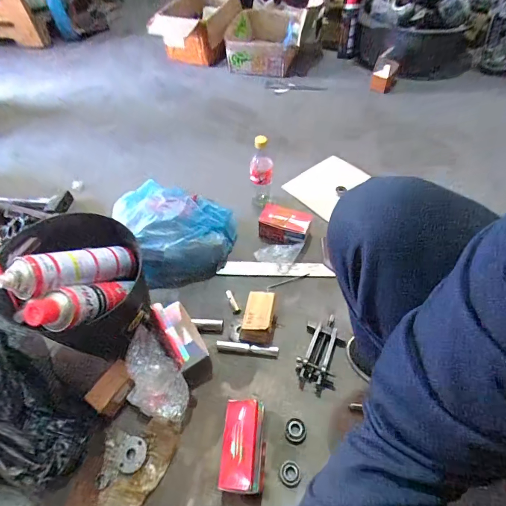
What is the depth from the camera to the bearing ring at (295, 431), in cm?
59.1
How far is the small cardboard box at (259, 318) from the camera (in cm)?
69.6
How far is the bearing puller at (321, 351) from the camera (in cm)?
66.3
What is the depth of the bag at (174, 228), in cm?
79.4
